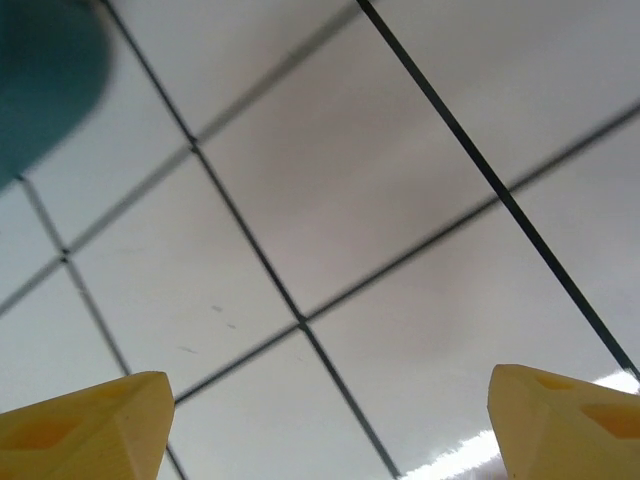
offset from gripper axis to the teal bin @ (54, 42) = left by 11.3 cm, up by 7.5 cm
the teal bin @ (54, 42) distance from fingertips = 17.8 cm
